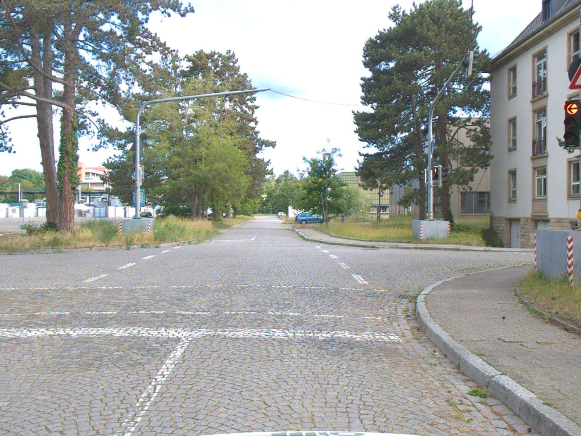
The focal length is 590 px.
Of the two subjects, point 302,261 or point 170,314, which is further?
point 302,261

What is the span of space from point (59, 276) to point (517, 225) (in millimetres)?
34906

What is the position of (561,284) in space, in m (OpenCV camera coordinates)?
(4.69, 1.09, 10.17)

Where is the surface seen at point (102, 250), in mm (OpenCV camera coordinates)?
(-7487, 1231, 23321)

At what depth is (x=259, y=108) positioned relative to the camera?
72385 millimetres

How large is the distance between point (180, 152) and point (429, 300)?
2047 inches

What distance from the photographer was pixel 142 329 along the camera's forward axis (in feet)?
25.3

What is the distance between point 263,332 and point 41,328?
300cm

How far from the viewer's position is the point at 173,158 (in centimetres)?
5632

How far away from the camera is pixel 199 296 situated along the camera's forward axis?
35.0 ft

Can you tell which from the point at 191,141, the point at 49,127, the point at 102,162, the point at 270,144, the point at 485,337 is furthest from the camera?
the point at 270,144

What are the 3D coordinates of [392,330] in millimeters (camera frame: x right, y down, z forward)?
(1395, 1465, 8059)

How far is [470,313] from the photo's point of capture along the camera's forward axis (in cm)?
868

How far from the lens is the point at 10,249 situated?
2161 cm

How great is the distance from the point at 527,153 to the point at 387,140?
9247 mm

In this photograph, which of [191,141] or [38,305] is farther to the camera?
[191,141]

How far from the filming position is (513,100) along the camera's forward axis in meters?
41.1

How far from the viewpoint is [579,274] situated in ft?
33.9

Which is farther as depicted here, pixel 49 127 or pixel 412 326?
pixel 49 127

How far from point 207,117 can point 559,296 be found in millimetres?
50068

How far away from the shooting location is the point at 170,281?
12.8m

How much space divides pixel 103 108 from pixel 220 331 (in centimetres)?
2546

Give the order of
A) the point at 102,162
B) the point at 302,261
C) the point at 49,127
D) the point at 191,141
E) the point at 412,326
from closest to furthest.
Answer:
the point at 412,326
the point at 302,261
the point at 49,127
the point at 191,141
the point at 102,162
